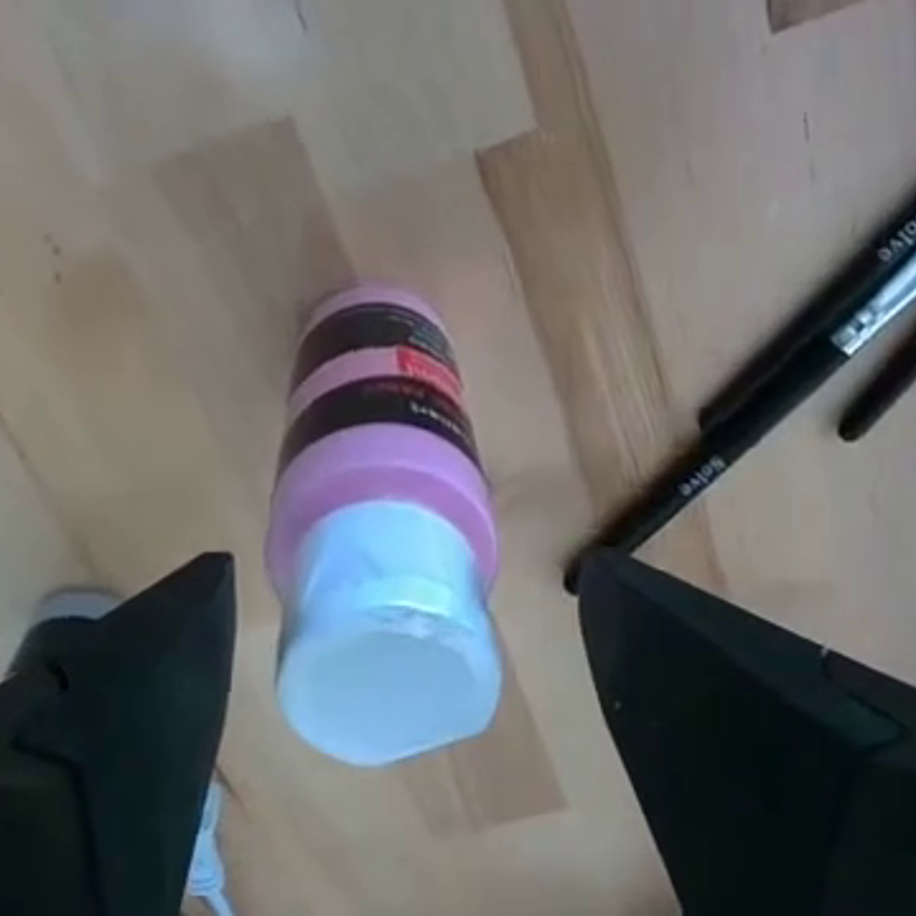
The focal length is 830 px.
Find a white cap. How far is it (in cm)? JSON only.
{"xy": [390, 657], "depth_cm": 9.1}
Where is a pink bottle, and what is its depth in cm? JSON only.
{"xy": [385, 558], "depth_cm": 9.6}
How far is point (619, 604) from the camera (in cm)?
10.0
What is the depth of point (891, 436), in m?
0.190
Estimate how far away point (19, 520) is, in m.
0.205
